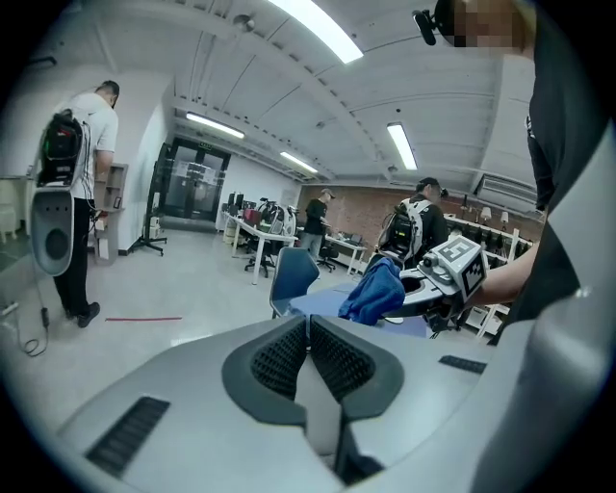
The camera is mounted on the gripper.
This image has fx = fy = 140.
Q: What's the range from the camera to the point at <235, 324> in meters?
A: 1.18
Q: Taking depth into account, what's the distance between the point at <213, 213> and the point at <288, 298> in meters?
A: 4.60
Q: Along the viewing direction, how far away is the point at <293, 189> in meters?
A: 5.77
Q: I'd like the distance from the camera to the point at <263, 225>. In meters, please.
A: 1.88
